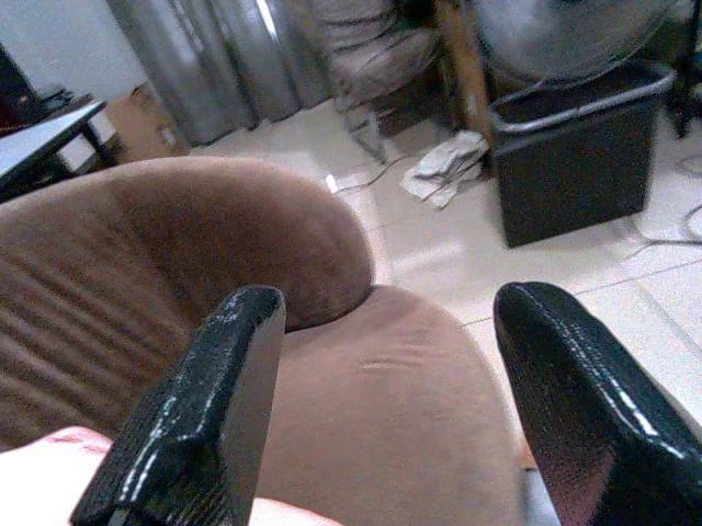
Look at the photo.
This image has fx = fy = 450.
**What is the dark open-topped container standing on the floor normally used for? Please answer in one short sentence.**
It is normally used for holding rubbish.

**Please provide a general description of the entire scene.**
The image shows an indoor room with a pale tiled floor, where a brown upholstered seat lies close to the camera between two black gripper fingers. Farther back are a dark bin, a fan, a crumpled light cloth on the floor, a chair and grey curtains. A table edge and a cardboard box are visible towards the left.

**Now determine: the brown seat cushion at (x=384, y=418) or pixel (x=139, y=377), which is farther from the camera?**
pixel (x=139, y=377)

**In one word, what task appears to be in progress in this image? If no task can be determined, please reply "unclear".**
Unclear

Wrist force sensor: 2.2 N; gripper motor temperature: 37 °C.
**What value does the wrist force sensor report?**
2.2 N

